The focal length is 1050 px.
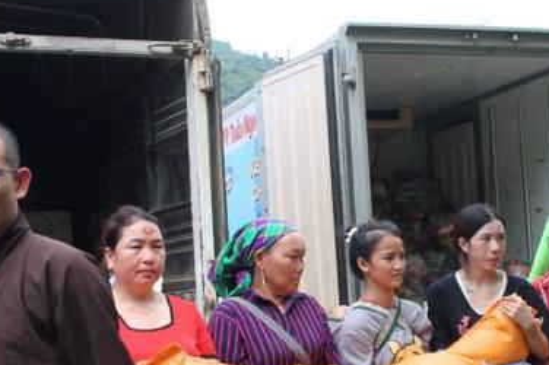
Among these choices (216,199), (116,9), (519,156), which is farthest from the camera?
(519,156)

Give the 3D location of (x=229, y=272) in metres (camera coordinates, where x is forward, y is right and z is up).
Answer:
(3.78, -0.16, -0.32)

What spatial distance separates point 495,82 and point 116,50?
3632 millimetres

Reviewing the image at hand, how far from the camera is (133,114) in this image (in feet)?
22.4

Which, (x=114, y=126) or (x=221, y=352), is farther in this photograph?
(x=114, y=126)

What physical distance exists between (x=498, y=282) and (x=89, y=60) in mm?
4338

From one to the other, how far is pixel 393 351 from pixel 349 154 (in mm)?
2611

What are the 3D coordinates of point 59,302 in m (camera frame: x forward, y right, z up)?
(2.26, -0.45, -0.25)

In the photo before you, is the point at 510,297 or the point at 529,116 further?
the point at 529,116

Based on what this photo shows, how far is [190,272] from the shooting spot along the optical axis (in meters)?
5.87

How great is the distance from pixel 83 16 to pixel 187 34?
6.06ft

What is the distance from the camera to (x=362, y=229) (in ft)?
12.9

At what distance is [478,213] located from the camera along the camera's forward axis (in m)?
3.96

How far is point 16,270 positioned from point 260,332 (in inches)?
55.6

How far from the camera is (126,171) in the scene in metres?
7.07

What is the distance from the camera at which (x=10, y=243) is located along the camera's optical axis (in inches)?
93.5

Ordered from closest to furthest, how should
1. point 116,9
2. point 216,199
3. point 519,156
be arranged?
point 216,199, point 116,9, point 519,156

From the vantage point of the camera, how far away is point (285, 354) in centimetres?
356

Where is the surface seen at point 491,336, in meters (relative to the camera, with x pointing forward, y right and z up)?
(3.66, 0.77, -0.54)

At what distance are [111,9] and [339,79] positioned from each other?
1.64m

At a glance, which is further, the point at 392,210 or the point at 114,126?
the point at 392,210

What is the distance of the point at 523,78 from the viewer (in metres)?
7.96

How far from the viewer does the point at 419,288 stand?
324 inches
